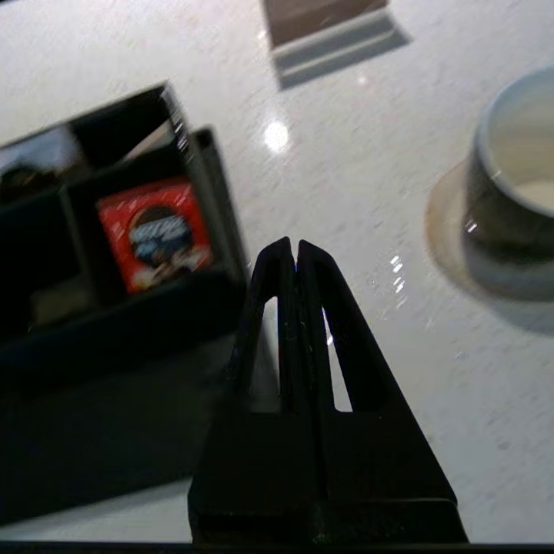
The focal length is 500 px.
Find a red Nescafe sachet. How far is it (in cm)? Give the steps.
Location: (149, 214)
Endpoints: (111, 248), (202, 219)
Span in the image = sqrt((202 - 111)**2 + (248 - 219)**2) = 96 px
Actual span ~ 6.3 cm
Distance from the camera = focal length * actual span / span in the image = 500 * 6.3 / 96 = 32.8 cm
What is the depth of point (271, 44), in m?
0.399
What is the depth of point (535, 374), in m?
0.299
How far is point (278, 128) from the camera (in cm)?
38.9
